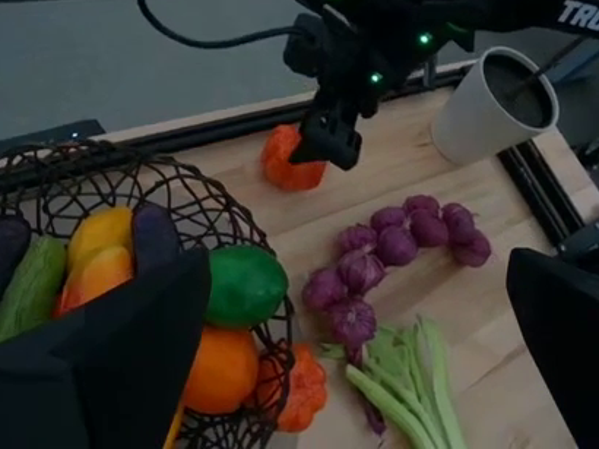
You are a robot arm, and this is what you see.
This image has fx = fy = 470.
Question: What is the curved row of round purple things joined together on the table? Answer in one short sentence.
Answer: It is a string of purple bulbs that look like onions or garlic.

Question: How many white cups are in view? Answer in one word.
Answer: One

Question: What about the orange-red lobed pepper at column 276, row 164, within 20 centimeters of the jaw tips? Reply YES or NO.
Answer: NO

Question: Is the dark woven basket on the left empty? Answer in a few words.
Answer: No, it holds colorful produce.

